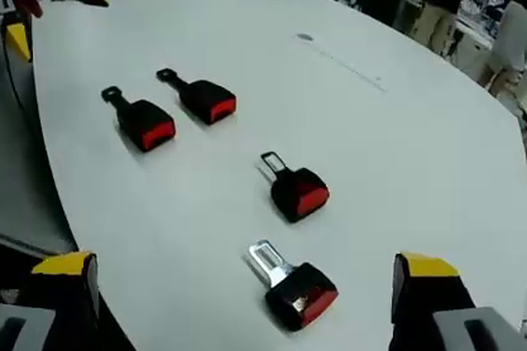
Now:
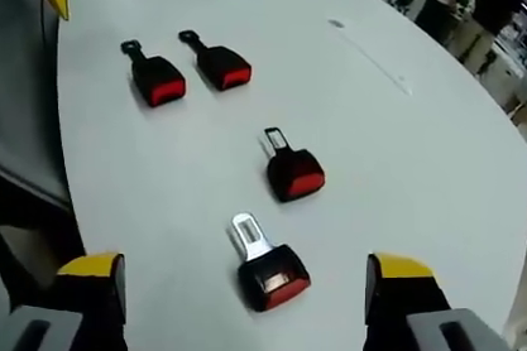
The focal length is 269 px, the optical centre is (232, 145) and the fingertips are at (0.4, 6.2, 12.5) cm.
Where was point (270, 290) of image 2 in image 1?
[302, 309]
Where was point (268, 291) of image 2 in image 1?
[300, 309]
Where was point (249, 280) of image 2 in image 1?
[279, 304]
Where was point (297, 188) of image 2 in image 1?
[304, 206]
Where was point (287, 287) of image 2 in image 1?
[317, 302]
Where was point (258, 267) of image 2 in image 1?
[285, 289]
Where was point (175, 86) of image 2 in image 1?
[164, 127]
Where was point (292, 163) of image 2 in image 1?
[295, 183]
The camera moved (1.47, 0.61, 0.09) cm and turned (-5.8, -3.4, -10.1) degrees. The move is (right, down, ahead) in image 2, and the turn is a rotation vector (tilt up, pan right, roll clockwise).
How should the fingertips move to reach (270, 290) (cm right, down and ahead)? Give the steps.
Match in image 1: (302, 309)
Lens distortion: too large to triangulate
Depth: about 19.2 cm
Right of the camera: about 3.0 cm
Down from the camera: about 11.7 cm
Offset = (right, down, depth) - fingertips = (3.0, 11.7, 19.2) - (0.4, 6.2, 12.5) = (2.6, 5.5, 6.7) cm
Would the fingertips close on that exact spot? no
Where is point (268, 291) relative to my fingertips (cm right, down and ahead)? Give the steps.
Match in image 1: (300, 309)
Lens distortion: too large to triangulate
Depth: about 19.1 cm
Right of the camera: about 2.8 cm
Down from the camera: about 11.6 cm
Offset = (right, down, depth) - fingertips = (2.8, 11.6, 19.1) - (0.4, 6.2, 12.5) = (2.4, 5.4, 6.6) cm
Would the fingertips close on that exact spot? no
